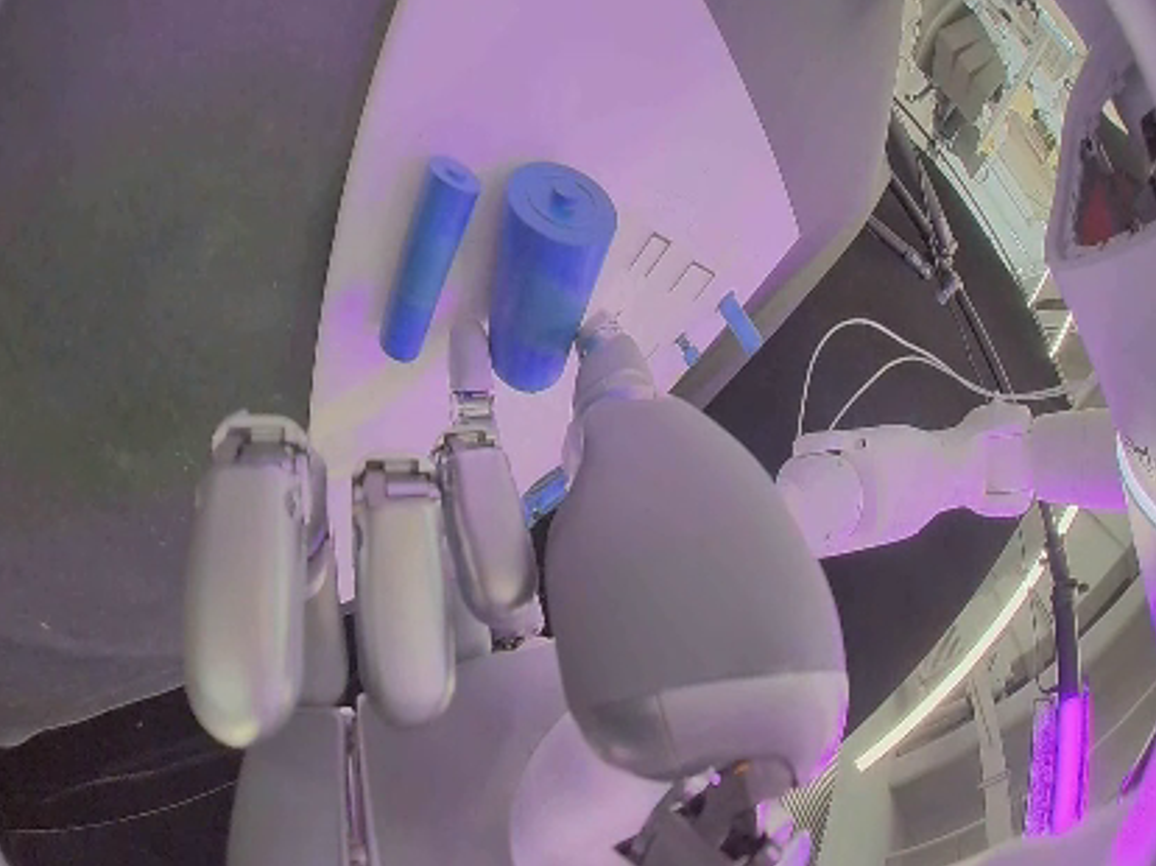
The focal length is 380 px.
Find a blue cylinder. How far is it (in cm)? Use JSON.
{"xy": [450, 188], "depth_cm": 8.4}
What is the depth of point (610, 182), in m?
0.13
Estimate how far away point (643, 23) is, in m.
0.09
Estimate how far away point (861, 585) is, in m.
0.78
